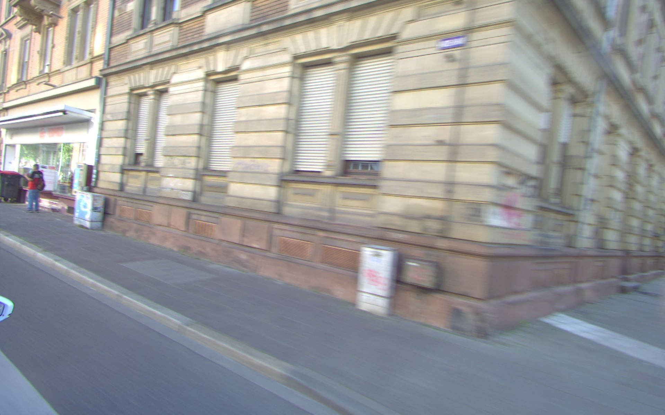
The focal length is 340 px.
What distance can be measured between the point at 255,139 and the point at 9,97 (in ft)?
59.7

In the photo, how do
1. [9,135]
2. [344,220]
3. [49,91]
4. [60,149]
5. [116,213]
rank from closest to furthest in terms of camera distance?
[344,220] < [116,213] < [49,91] < [60,149] < [9,135]

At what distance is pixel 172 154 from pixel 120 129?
10.4 ft

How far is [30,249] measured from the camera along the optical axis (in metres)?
6.85

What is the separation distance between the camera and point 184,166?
8.41m

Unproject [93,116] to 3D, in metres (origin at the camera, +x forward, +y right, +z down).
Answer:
(11.23, -7.89, -3.19)

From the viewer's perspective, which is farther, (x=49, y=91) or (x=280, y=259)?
(x=49, y=91)

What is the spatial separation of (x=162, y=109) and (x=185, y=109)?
170cm

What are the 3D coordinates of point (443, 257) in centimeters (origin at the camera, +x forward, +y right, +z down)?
(476, 152, 54)

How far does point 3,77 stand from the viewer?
18471 mm

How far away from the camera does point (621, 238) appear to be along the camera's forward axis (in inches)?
416

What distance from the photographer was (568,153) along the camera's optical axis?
6996 mm

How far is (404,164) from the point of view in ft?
17.1

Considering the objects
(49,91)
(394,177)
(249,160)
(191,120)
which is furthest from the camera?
(49,91)

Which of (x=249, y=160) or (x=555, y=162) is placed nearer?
(x=555, y=162)

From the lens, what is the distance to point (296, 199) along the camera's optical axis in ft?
21.5

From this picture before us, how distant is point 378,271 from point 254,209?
317 centimetres

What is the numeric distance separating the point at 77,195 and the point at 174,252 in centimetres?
497

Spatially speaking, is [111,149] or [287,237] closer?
[287,237]

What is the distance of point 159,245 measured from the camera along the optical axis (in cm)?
850

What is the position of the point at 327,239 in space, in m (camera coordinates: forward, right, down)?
(5.85, -0.11, 0.37)

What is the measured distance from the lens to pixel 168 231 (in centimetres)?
854

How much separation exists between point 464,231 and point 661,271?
16087 mm
